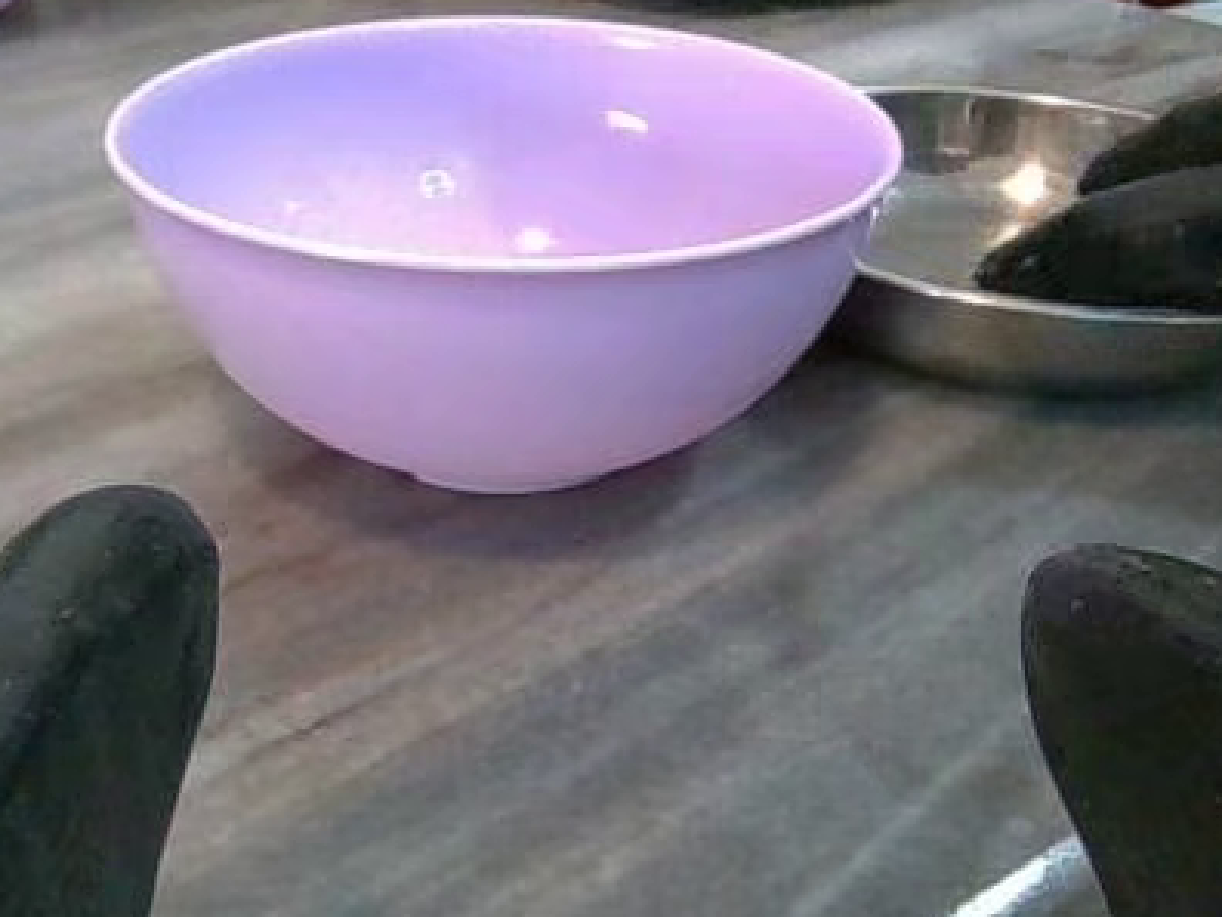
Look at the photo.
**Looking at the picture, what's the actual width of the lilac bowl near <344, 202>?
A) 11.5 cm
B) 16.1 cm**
A

